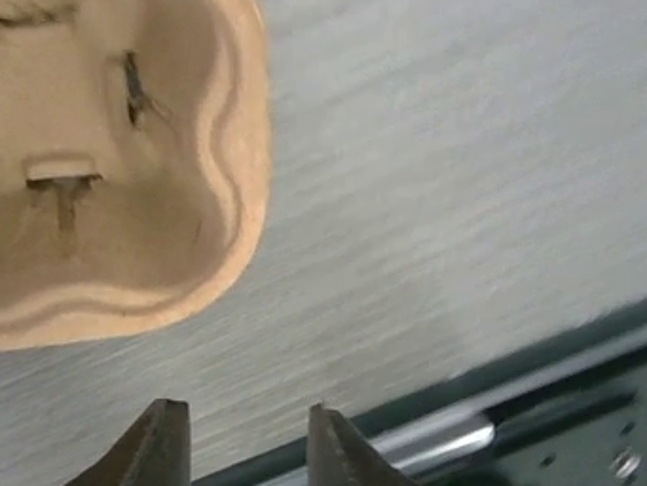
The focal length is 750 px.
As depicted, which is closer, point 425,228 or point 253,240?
point 253,240

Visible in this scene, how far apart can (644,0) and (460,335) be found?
0.132 metres

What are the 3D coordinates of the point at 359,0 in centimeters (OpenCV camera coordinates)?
(1.0, -7.0, 22.7)

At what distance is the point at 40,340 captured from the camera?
194mm

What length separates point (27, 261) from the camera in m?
0.191

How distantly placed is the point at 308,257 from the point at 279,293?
0.017m

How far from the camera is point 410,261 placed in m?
0.279

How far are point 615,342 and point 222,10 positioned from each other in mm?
255

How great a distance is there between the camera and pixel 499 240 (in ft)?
0.935

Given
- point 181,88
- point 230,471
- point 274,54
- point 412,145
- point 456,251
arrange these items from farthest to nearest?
point 230,471, point 456,251, point 412,145, point 274,54, point 181,88

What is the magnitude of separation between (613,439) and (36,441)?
0.264 metres

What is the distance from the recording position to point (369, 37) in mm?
233

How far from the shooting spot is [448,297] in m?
0.292

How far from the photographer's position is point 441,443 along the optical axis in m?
0.340

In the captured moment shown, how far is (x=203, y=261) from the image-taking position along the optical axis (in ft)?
0.666

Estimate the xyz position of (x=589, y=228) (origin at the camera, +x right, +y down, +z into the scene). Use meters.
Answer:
(0.101, -0.005, 0.294)

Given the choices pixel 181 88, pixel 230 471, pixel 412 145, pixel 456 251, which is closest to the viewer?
pixel 181 88

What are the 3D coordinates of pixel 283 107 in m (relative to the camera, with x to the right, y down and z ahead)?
(-0.013, -0.041, 0.236)

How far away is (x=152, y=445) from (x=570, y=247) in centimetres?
22.3

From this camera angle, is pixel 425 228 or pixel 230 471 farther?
pixel 230 471

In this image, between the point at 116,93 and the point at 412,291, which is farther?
the point at 412,291

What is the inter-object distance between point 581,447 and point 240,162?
9.89 inches

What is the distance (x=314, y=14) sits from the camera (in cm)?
22.5
